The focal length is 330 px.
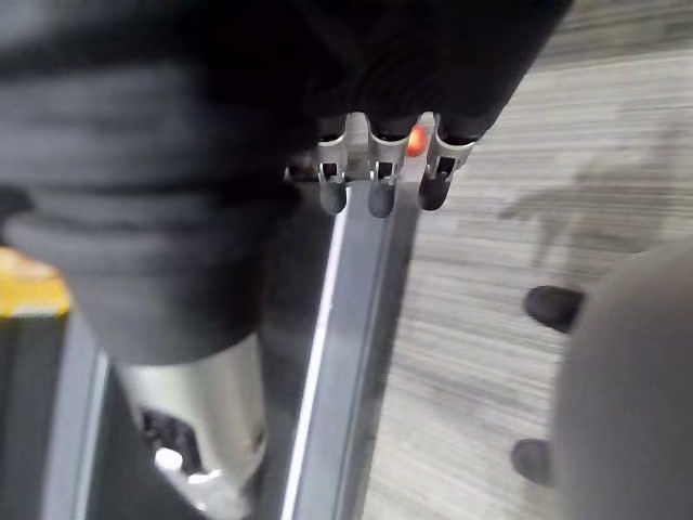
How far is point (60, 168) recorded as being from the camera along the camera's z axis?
76mm

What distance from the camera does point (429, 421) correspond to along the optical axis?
2.098 ft

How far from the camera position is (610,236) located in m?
0.532

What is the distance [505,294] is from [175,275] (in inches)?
23.90

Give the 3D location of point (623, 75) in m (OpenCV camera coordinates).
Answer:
(0.474, -0.328, 0.533)

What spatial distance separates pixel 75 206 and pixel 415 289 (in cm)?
63.5

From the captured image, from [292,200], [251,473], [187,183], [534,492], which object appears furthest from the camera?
[534,492]

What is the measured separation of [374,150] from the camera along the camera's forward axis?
13.2 cm

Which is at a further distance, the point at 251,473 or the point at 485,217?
the point at 485,217

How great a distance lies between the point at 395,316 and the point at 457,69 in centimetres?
64.7

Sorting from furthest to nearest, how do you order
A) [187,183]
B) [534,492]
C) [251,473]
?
[534,492]
[251,473]
[187,183]

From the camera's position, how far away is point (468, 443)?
0.602 metres

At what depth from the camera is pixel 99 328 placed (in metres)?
0.116

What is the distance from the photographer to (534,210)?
23.04 inches

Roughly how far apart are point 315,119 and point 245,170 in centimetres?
2.4

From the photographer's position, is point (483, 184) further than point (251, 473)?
Yes

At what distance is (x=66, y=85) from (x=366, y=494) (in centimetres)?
81.0

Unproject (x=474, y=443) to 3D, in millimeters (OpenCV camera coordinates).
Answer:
(250, 312, 597)

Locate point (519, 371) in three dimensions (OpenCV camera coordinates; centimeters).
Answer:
(31.7, 17.2, 57.2)

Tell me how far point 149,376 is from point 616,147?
718mm

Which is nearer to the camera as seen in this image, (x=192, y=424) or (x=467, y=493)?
(x=192, y=424)

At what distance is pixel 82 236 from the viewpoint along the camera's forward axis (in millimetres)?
90

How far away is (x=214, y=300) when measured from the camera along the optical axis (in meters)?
0.116
